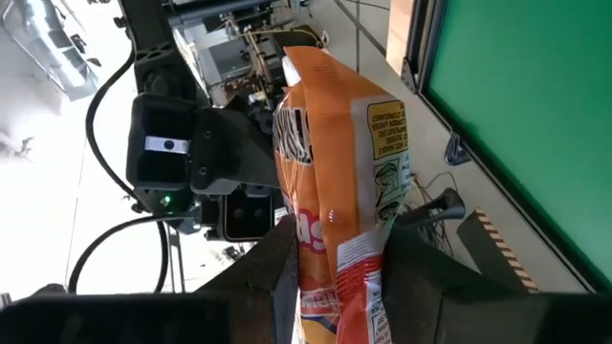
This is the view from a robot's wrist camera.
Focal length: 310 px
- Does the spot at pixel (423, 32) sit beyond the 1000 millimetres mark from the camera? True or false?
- False
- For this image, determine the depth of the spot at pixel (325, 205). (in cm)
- About 8.0 centimetres
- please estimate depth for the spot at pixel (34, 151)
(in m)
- About 2.698 metres
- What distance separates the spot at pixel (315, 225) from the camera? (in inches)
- About 3.3 inches
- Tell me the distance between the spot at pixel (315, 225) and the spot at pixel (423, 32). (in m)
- About 0.607 metres
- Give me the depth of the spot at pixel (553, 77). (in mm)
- About 369 millimetres
